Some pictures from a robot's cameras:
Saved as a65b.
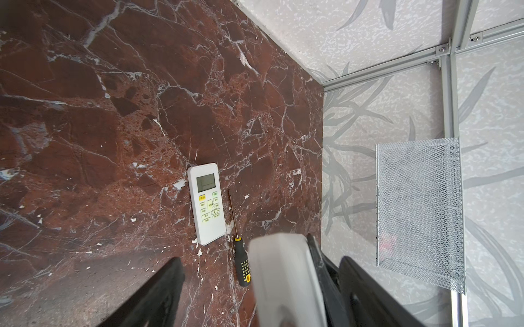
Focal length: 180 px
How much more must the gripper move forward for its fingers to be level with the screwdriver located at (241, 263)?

About 19.3cm

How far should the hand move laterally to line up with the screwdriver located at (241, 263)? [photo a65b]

3.8cm left

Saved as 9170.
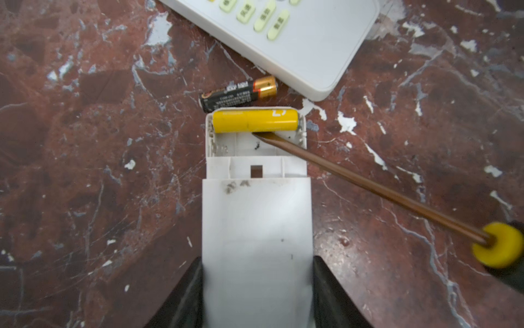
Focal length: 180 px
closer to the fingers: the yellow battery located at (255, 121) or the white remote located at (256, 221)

The white remote

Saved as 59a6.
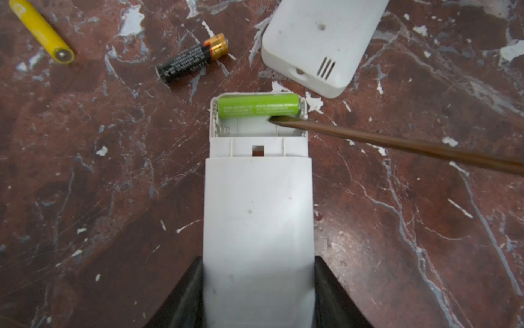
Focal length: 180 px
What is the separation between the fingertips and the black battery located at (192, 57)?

About 11.3cm

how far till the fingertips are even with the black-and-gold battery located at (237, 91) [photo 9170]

About 4.3cm

